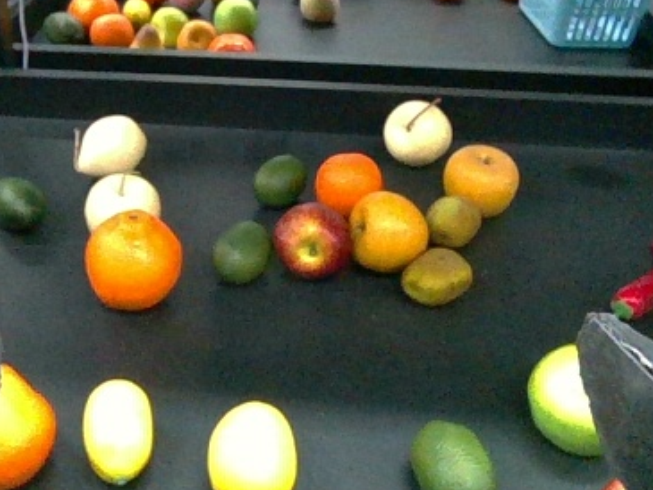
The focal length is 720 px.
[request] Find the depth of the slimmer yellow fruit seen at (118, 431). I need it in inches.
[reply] 21.3 in
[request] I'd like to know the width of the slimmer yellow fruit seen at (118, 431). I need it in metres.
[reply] 0.055 m
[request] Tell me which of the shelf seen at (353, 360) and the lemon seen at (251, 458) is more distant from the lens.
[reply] The shelf
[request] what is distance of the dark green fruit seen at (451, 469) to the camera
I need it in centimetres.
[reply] 51.7 cm
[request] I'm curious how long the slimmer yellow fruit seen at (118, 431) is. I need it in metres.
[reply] 0.080 m
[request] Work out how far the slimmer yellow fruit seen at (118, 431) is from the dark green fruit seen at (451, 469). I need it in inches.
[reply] 9.8 in
